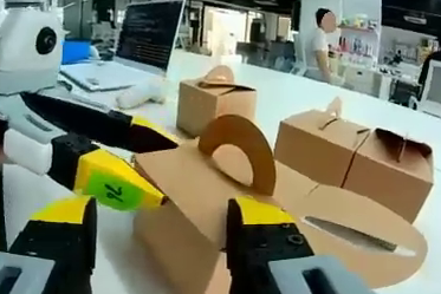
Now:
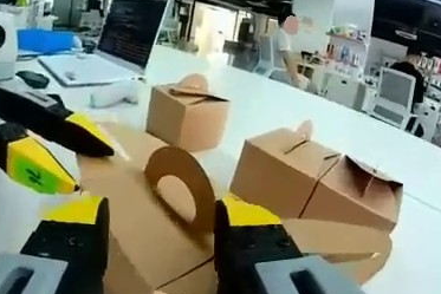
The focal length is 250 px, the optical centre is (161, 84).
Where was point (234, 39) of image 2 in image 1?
[246, 40]
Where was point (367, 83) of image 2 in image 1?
[381, 72]
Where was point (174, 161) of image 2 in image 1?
[231, 129]
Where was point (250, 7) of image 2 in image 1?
[259, 7]
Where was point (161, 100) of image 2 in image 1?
[190, 95]
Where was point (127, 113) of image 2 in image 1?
[154, 112]
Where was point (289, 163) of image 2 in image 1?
[325, 137]
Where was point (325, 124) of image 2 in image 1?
[349, 105]
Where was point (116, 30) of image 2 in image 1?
[133, 35]
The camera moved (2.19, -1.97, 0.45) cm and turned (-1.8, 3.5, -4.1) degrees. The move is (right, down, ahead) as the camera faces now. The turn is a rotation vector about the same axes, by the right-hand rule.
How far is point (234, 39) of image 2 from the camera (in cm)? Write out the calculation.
In image 1: (246, 40)
Lens distortion: too large to triangulate
Estimated depth ≈ 537.8 cm
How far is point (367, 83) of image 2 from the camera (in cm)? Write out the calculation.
In image 1: (381, 72)
Lens distortion: too large to triangulate
Estimated depth ≈ 232.2 cm
